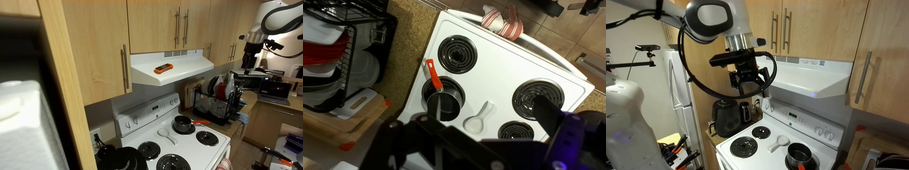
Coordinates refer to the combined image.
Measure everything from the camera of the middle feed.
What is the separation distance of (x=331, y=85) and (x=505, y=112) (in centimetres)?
75.8

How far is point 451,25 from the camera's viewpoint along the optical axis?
2.484 feet

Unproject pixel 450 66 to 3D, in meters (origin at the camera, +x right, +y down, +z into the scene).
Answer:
(-0.025, -0.094, 0.840)

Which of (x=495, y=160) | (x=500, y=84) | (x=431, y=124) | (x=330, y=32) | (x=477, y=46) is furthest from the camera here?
(x=500, y=84)

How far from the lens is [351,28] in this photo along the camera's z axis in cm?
56.5

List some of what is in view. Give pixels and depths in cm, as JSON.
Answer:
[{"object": "stove", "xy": [492, 73], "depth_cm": 82.3}, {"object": "pot", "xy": [447, 105], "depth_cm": 91.6}]

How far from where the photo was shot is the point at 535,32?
5.048 ft

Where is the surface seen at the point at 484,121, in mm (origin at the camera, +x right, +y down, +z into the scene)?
(154, 196, 941)

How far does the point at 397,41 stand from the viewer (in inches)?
34.16

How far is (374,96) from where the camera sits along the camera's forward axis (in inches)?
34.09

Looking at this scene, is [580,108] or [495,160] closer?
[495,160]

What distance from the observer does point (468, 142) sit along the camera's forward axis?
0.087 metres

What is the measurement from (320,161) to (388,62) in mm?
517

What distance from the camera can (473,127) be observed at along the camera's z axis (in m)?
0.950

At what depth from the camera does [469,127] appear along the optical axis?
95.5cm

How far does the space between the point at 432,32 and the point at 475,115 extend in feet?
1.565

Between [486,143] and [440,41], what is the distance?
2.424ft

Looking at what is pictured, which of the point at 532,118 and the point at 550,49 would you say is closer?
the point at 550,49
